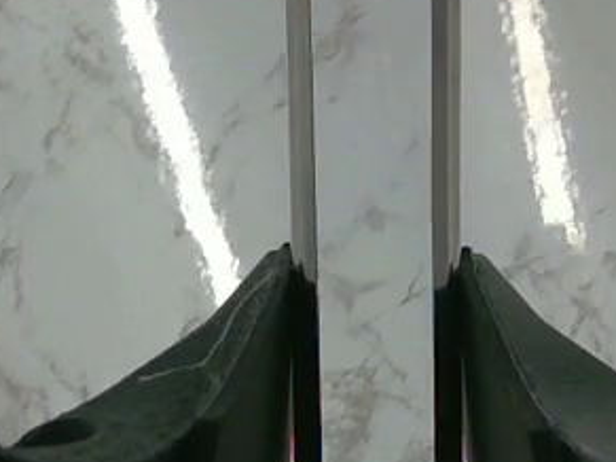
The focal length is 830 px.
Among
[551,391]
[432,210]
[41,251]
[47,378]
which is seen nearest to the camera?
[551,391]

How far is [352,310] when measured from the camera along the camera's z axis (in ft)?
0.922

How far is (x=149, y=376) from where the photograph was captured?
9.6 centimetres

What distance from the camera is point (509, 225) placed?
26.0cm

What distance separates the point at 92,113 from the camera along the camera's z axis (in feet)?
0.863

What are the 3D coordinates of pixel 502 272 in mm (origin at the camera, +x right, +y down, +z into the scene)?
(64, 13, 267)

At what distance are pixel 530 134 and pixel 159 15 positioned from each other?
0.117 metres

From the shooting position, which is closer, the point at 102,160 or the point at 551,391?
the point at 551,391

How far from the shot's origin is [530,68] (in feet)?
0.780

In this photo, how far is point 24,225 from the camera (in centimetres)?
28.4

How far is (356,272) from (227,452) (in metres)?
0.199

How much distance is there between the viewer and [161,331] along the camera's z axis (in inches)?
11.60

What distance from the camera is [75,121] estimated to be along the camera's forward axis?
10.43 inches

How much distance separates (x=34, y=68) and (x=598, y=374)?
215mm

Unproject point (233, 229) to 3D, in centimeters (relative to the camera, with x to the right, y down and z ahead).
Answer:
(-2.3, -0.1, 27.4)

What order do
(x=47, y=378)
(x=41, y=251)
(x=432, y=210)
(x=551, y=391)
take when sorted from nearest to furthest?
(x=551, y=391)
(x=432, y=210)
(x=41, y=251)
(x=47, y=378)

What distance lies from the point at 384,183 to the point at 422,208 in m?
0.015

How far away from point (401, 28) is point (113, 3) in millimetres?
86

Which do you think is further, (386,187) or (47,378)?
(47,378)

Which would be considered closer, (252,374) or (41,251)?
(252,374)

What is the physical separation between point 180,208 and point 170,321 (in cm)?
4.3

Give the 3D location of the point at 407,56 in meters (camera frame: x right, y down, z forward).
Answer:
(0.030, -0.052, 0.241)

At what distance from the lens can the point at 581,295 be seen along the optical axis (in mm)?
267
